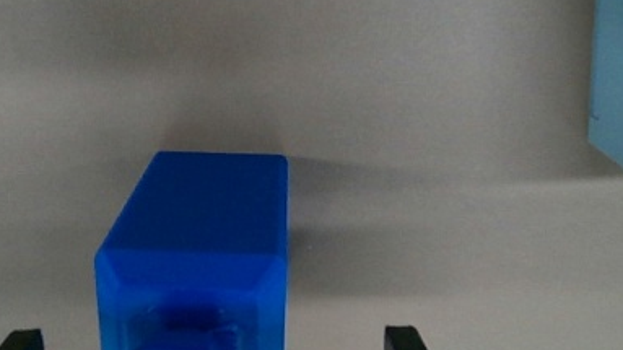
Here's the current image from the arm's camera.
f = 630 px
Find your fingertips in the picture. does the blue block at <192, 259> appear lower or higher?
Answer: higher
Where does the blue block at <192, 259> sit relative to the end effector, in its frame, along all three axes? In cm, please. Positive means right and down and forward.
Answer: [-0.6, -1.9, -0.4]
